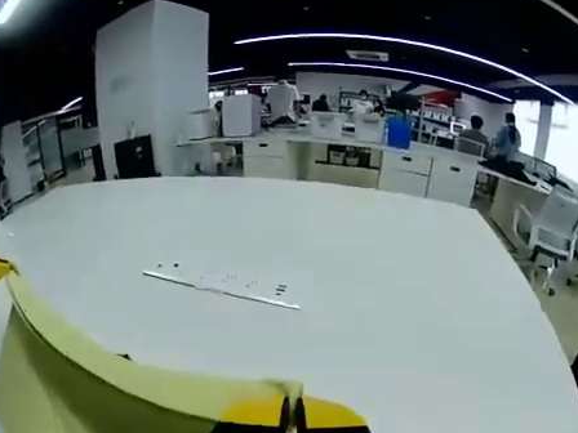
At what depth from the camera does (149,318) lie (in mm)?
326

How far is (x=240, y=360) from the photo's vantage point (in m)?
0.269

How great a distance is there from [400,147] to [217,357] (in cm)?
221.9

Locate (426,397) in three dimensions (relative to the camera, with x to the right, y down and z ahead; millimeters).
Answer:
(148, 182, 211)

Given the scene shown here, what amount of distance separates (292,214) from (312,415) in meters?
0.591

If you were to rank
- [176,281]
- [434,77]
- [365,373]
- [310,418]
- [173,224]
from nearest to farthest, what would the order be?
[310,418]
[365,373]
[176,281]
[173,224]
[434,77]

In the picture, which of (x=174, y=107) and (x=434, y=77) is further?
(x=434, y=77)

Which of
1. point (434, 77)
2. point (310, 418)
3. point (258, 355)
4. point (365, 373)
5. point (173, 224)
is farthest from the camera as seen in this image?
point (434, 77)

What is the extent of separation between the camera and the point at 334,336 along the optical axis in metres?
0.303

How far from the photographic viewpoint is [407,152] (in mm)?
1941

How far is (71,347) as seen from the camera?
13.6cm

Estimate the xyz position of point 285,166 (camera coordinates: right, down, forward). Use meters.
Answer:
(-0.026, -0.425, 2.287)

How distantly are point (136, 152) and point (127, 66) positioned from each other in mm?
1077

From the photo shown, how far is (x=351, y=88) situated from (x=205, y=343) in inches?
258.36

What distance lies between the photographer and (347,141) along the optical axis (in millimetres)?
2127

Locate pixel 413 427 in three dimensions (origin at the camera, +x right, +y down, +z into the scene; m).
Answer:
(0.123, 0.195, 0.181)

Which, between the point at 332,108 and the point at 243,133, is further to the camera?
the point at 332,108

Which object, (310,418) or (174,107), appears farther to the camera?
(174,107)

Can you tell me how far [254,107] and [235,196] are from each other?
1.815m

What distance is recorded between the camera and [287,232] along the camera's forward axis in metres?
0.567

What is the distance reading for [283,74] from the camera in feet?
19.561

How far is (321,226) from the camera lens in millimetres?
597

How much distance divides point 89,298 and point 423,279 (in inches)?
22.80
